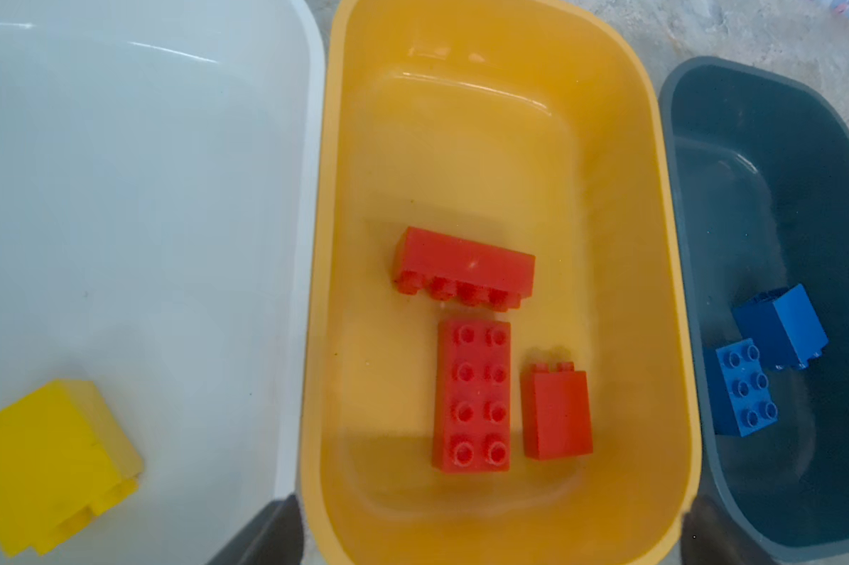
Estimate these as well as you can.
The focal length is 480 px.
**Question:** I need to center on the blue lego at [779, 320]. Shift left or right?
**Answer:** right

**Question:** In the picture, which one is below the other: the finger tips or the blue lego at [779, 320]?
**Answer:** the finger tips

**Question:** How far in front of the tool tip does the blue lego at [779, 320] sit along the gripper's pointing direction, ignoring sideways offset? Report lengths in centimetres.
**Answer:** roughly 18.0 centimetres

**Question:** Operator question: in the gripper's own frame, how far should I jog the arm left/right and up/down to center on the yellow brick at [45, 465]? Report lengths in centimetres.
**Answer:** left by 14.0 centimetres, down by 3.6 centimetres

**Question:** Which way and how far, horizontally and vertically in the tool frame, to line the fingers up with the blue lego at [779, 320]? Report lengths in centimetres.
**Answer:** right by 18.0 centimetres, down by 7.9 centimetres

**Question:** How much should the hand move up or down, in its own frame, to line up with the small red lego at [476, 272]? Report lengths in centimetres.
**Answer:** down by 2.0 centimetres

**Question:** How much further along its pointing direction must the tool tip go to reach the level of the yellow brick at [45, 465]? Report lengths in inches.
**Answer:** roughly 1.8 inches

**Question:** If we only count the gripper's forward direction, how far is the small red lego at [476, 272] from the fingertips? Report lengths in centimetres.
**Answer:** roughly 13.1 centimetres

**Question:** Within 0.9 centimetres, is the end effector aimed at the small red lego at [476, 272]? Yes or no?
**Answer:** no

